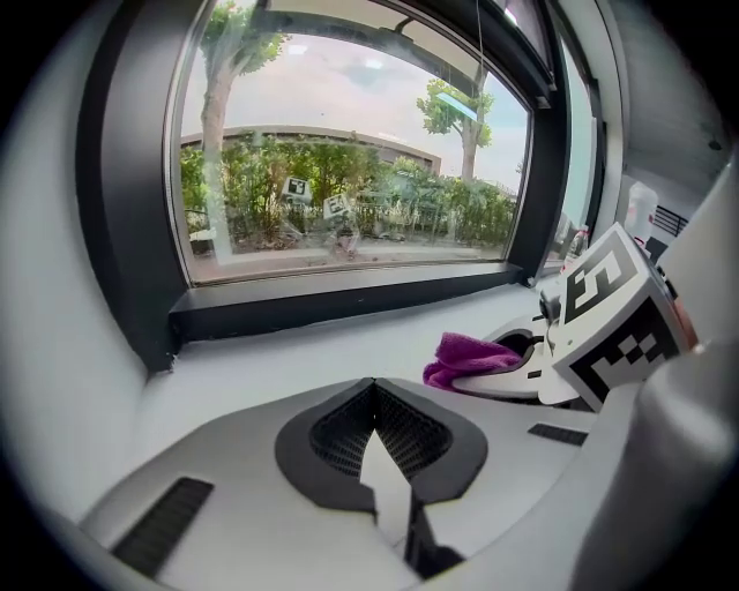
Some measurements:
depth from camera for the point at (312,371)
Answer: That's 0.188 metres.
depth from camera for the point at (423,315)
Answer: That's 0.303 metres.
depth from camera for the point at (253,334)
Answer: That's 0.215 metres.
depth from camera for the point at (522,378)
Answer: That's 0.100 metres.
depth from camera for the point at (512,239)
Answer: That's 0.510 metres.
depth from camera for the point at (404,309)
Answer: That's 0.312 metres.
